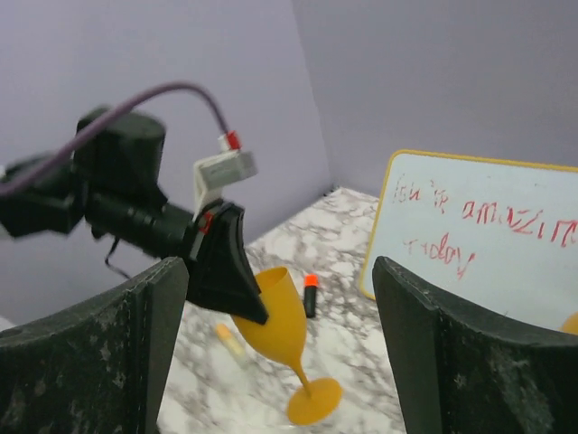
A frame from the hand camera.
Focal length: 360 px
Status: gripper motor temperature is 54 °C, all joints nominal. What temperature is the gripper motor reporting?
54 °C.
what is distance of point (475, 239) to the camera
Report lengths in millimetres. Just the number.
550
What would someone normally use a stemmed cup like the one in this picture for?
It is normally used for drinking.
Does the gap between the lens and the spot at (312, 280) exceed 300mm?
Yes
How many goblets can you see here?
There is one goblet.
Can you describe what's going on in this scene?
A black robotic gripper reaches in from the left toward an orange goblet over a light, marble-patterned surface. A white panel with yellow edging and orange-red marks stands on the right, and plain grey walls fill the background. Two dark gripper fingers frame the bottom of the view.
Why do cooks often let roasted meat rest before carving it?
Resting helps the meat hold on to its juices when it is cut.
